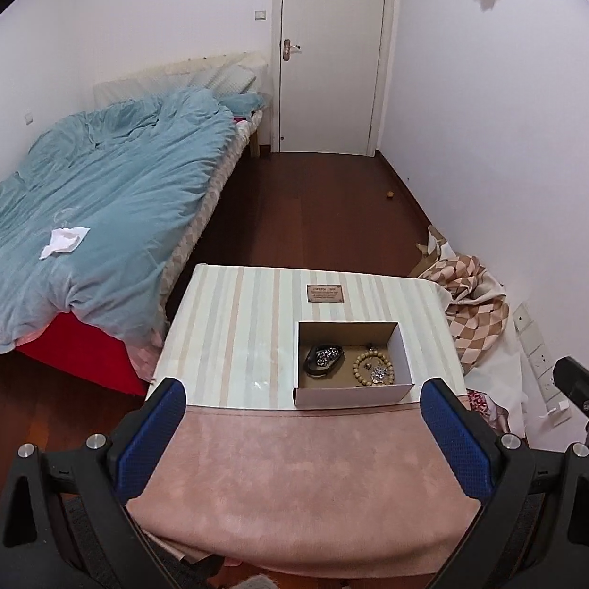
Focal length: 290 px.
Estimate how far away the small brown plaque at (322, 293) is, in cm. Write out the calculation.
Real size: about 7.5 cm
Edge pixels: (307, 293), (342, 293)
Size in the image = 342 - 307 = 35 px
Distance from the camera = focal length * real size / size in the image = 290 * 7.5 / 35 = 62.1 cm
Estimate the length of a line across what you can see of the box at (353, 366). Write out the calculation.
Real size: about 14.1 cm
Edge pixels: (353, 322), (353, 407)
Size in the image = 407 - 322 = 85 px
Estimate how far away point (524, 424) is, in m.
0.701
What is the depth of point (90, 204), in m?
0.631
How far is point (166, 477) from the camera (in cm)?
34.1
